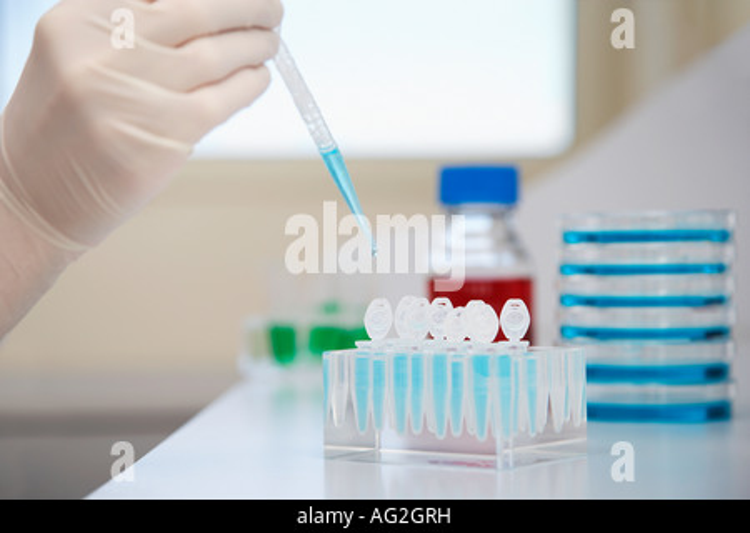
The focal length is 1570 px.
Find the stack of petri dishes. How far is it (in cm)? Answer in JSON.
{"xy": [650, 312], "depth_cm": 86.0}
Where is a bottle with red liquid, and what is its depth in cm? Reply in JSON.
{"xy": [487, 237], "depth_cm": 97.6}
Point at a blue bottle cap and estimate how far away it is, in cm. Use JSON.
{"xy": [479, 185], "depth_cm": 89.9}
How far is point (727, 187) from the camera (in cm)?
137.9
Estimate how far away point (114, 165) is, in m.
0.93
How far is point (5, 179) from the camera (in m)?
0.96
